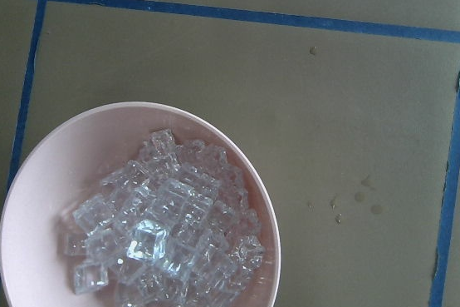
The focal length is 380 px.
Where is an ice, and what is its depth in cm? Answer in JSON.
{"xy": [90, 279], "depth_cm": 31.9}
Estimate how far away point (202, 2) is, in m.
0.362
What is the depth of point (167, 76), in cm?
36.3
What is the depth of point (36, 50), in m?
0.382
